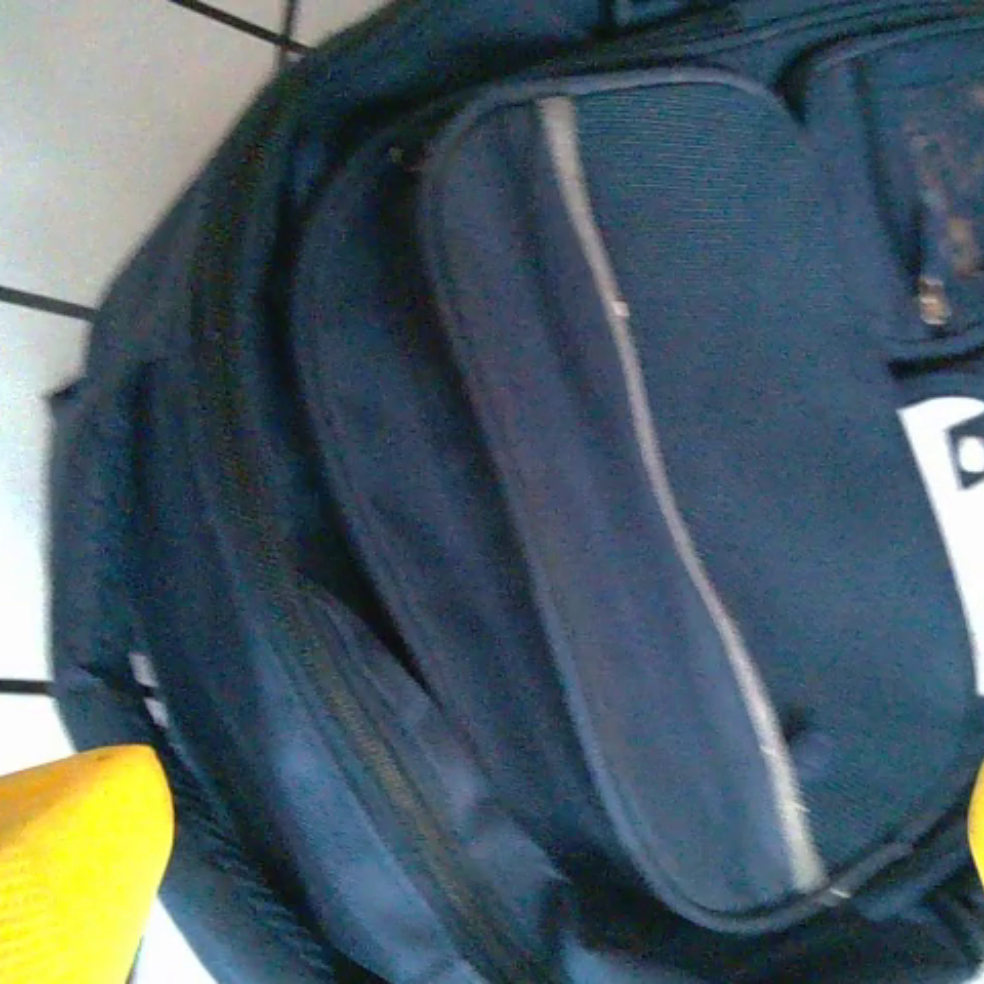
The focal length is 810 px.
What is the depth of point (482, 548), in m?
0.21
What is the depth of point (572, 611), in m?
0.21
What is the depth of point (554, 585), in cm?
20.6
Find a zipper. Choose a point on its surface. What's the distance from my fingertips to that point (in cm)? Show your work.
Where the fingertips would meet: pixel (568, 792), depth ~ 9.4 cm
Zipper: pixel (556, 111), depth ~ 22.1 cm
Forward = object depth - fingertip depth = 22.1 - 9.4 = 12.7 cm
Right of the fingertips ~ -0.1 cm
Down from the fingertips ~ -14.0 cm
Total distance = sqrt(forward**2 + right**2 + down**2) = sqrt(12.7**2 + (-0.1)**2 + (-14.0)**2) = 18.9 cm
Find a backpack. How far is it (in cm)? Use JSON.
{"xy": [626, 439], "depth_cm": 22.3}
